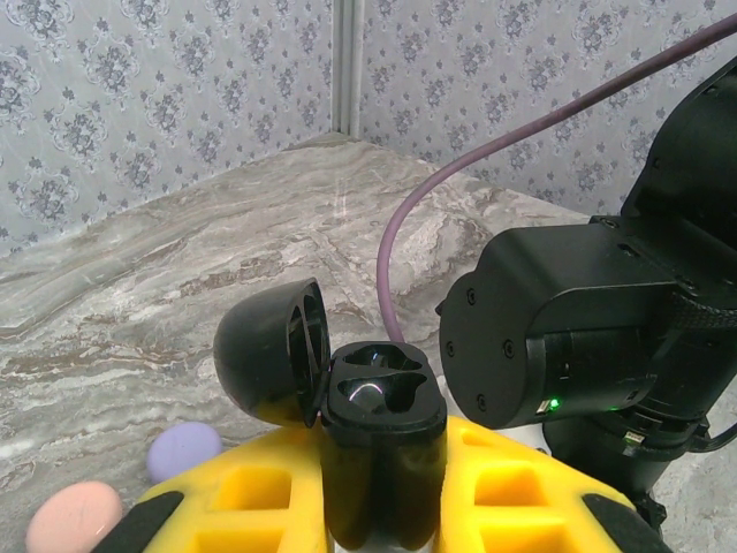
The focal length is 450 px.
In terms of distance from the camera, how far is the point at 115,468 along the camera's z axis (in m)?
0.315

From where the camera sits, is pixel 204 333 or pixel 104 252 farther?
pixel 104 252

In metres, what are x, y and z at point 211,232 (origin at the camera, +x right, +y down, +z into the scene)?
(-0.204, -0.056, 0.564)

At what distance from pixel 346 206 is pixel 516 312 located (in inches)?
20.23

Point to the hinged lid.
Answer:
[267, 357]

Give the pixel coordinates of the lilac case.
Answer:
[184, 449]

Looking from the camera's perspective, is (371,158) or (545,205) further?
(371,158)

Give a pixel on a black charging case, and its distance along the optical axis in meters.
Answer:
(382, 398), 0.078 meters

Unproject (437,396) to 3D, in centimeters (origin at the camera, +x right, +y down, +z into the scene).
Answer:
(1.0, 2.0, 7.4)

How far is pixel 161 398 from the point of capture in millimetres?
363

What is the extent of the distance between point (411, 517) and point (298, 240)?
0.513m

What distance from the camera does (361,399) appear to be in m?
0.076

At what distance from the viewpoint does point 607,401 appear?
0.157 metres

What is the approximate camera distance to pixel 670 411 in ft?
0.598

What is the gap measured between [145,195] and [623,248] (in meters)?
0.635

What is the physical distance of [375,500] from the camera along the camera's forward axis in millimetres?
65

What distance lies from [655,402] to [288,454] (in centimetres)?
17.0

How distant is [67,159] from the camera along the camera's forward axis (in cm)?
53.3

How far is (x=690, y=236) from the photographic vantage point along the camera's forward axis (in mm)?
170

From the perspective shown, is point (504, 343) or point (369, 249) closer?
point (504, 343)
